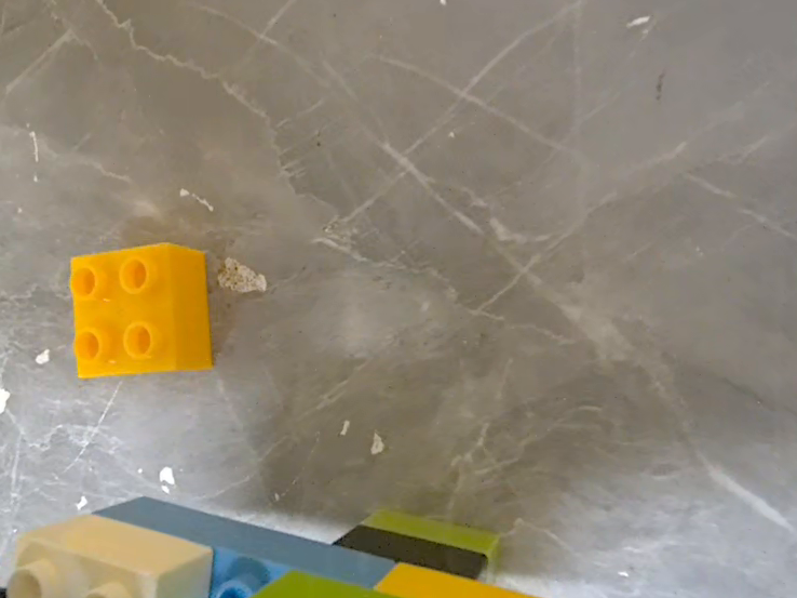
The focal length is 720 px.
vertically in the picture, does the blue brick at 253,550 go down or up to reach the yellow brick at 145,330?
Up
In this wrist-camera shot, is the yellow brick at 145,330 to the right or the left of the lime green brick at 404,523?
Left
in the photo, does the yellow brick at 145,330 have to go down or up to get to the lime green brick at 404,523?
Down
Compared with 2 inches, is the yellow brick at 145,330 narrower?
Yes
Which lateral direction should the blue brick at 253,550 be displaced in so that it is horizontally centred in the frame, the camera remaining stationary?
Right
